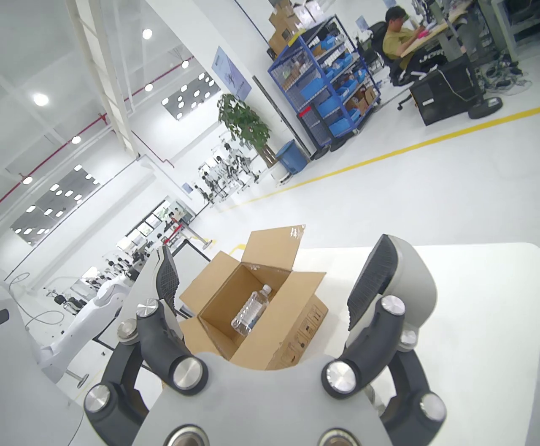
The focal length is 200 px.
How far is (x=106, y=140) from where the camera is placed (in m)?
5.42

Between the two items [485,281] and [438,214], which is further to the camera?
[438,214]

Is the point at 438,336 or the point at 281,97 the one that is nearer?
the point at 438,336

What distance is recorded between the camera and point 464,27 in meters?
1.72

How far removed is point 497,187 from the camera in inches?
43.24

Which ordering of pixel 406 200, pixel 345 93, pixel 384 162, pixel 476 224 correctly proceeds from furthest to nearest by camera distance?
pixel 345 93, pixel 384 162, pixel 406 200, pixel 476 224

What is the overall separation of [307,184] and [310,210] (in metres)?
0.83

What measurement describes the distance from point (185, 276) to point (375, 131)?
3126mm

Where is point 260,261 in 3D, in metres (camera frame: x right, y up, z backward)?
(-0.023, -0.108, -0.604)

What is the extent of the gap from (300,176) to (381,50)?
203.5 cm

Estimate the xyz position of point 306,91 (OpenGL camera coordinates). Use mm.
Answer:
(588, 2049, -3077)

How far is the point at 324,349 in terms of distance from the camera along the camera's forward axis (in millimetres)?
462

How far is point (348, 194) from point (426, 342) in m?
1.98

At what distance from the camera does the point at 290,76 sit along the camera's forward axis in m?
3.01

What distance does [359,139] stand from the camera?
3.14 m

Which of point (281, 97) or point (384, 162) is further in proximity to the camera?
point (281, 97)

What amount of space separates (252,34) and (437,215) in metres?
3.37

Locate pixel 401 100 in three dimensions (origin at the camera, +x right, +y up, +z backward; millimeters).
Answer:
(2084, 1960, -3107)

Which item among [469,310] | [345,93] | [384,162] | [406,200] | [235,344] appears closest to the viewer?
[469,310]

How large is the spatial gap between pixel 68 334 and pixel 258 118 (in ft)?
11.51

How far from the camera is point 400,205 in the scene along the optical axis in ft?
5.08

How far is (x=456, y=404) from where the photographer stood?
26.2 centimetres

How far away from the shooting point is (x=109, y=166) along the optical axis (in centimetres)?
544.6
